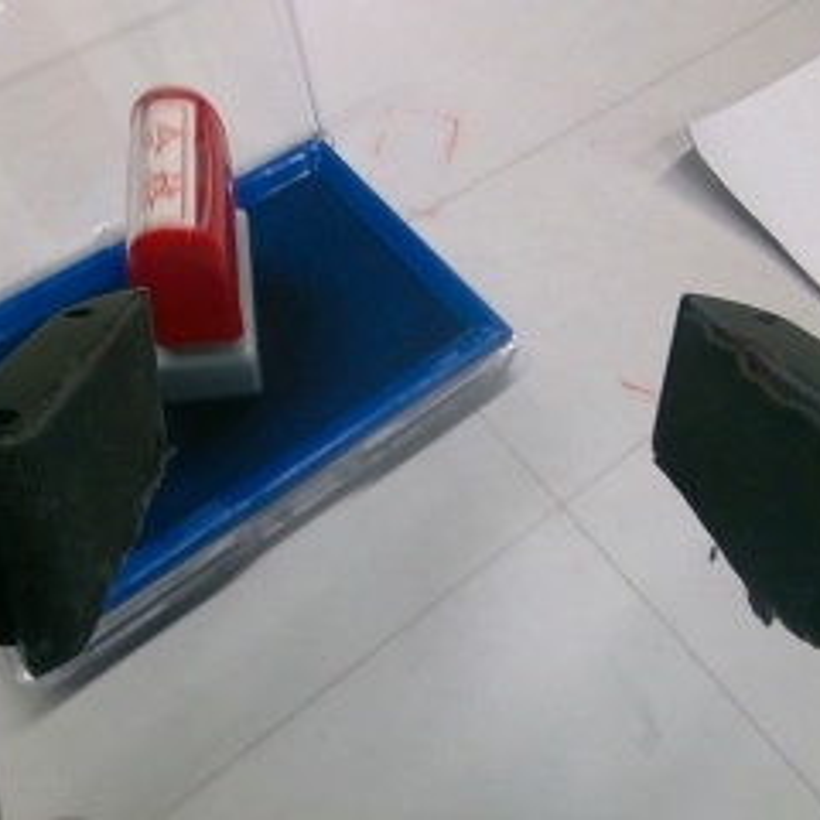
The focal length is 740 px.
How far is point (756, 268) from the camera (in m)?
0.220
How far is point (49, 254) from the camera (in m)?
0.212
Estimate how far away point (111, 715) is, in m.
0.158
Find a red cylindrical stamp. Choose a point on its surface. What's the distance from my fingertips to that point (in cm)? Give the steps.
Where the fingertips would meet: at (395, 378), depth ≈ 10.8 cm
Red cylindrical stamp: at (182, 206), depth ≈ 13.5 cm
Ahead = object depth - fingertip depth = 13.5 - 10.8 = 2.7 cm
Right of the fingertips ≈ -3.8 cm
Down from the fingertips ≈ -3.3 cm
Straight-line distance = sqrt(ahead^2 + right^2 + down^2) = sqrt(2.7^2 + (-3.8)^2 + (-3.3)^2) = 5.7 cm
